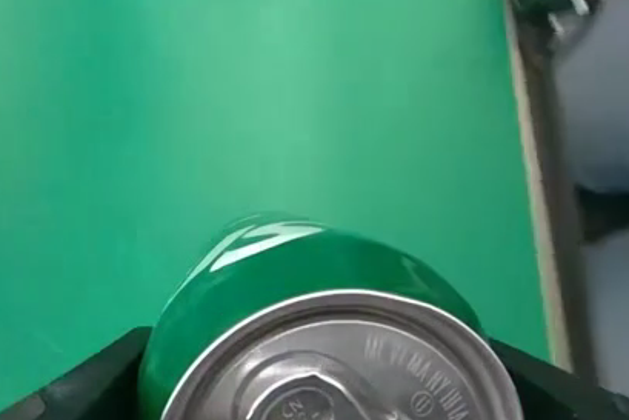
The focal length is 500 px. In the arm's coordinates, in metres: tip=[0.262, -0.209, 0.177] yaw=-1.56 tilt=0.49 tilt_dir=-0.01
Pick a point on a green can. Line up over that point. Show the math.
Green can: at (332, 419)
Spot straight below the gripper: (310, 351)
Offset right in the image: about -0.002 m
Offset up in the image: about -0.007 m
Image right, in the arm's axes = (cos(yaw), sin(yaw)) = (cos(-1.56), sin(-1.56)) = (0.011, -1.000)
Image up, in the arm's axes = (-sin(yaw), cos(yaw)) = (1.000, 0.011)
Move = offset right * image right + offset up * image up = -0.002 * (0.011, -1.000) + (-0.007) * (1.000, 0.011) = (-0.007, 0.002) m
New position = tip + move = (0.262, -0.209) + (-0.007, 0.002) = (0.255, -0.207) m
Length of the move = sqrt((-0.007)^2 + 0.002^2) = 0.007 m
Lined up to begin with (within 0.02 m)? 0.007 < 0.02, so yes
